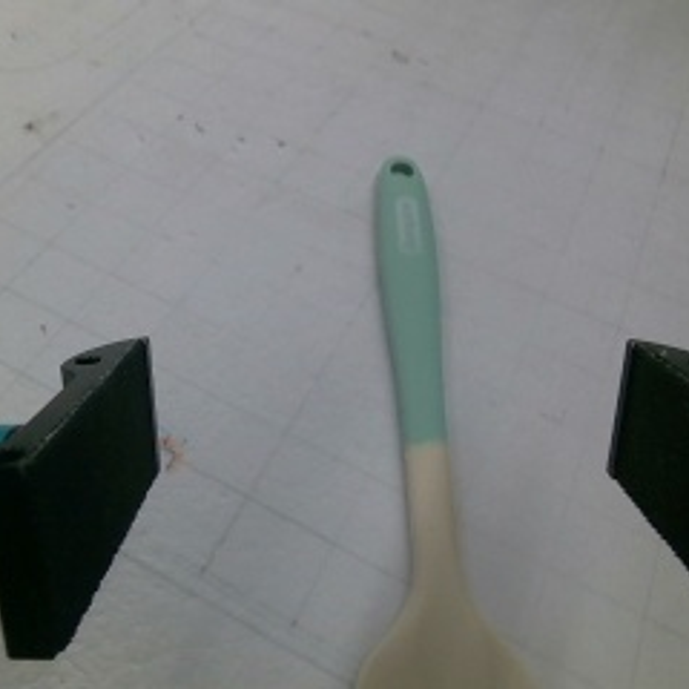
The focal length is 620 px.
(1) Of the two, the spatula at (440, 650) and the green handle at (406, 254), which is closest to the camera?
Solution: the spatula
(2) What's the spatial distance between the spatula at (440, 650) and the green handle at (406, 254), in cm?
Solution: 11.0 centimeters
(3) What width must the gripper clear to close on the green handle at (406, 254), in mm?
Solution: 16 millimeters
